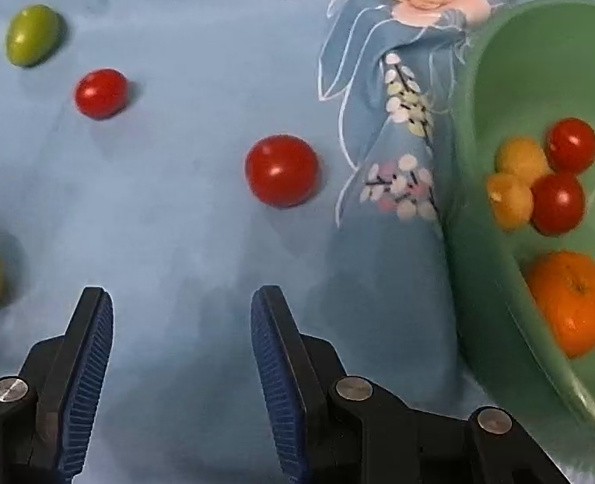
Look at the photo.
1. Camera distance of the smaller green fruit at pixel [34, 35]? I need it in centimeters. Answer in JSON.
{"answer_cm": 24.3}
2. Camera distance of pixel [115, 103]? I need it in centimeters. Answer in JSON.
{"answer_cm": 23.0}
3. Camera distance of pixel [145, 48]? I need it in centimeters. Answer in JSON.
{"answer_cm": 26.2}
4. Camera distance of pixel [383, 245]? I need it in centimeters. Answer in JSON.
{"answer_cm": 17.6}
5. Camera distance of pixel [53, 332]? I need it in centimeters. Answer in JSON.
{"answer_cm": 17.9}
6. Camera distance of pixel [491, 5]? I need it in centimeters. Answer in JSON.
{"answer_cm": 24.4}
